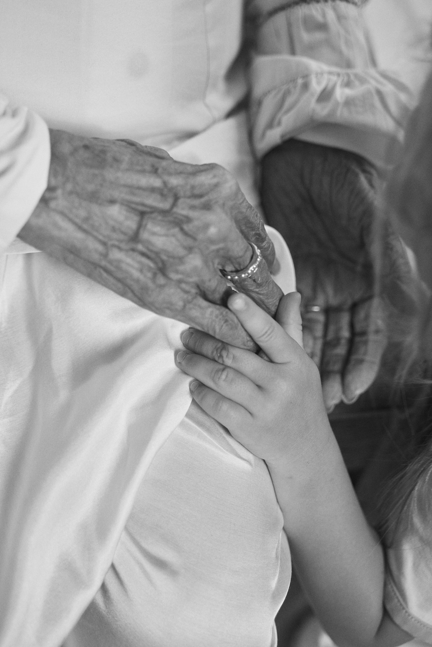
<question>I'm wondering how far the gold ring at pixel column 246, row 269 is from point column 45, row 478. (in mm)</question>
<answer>133 millimetres</answer>
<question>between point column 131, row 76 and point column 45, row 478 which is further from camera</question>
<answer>Point column 131, row 76</answer>
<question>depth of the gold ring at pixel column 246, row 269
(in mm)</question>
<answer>372 millimetres</answer>
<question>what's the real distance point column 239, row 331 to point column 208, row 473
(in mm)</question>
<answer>70 millimetres</answer>
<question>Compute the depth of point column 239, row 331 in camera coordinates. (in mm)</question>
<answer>376 millimetres</answer>
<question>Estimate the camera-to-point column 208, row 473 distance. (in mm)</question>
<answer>379 millimetres</answer>
